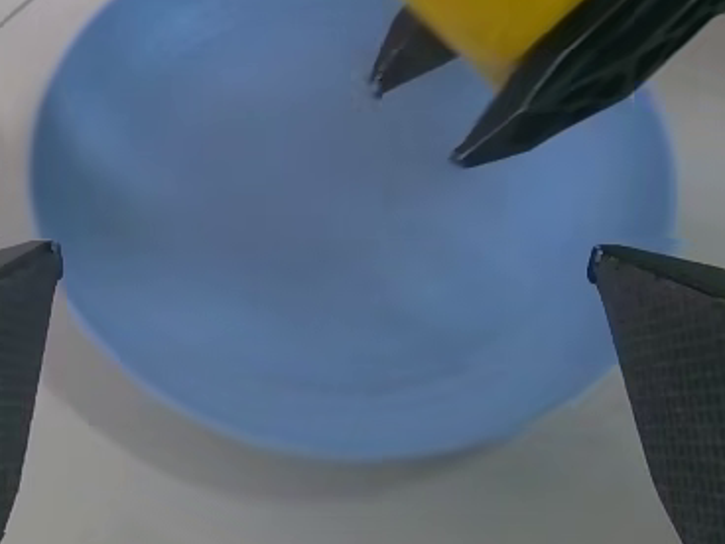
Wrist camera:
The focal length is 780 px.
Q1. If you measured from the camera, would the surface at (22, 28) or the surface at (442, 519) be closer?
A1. surface at (442, 519)

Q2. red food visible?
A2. No.

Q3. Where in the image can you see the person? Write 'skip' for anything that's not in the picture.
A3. skip

